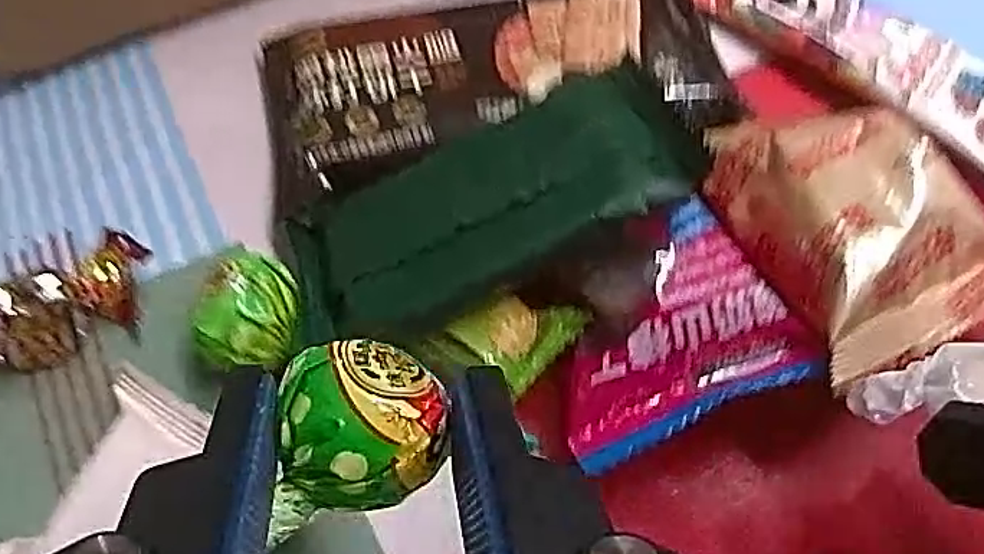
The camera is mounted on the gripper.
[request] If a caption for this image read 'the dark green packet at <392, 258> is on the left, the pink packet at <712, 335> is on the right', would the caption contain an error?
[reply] No
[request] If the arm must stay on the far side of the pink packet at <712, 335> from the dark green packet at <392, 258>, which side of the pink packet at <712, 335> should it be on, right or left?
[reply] Right
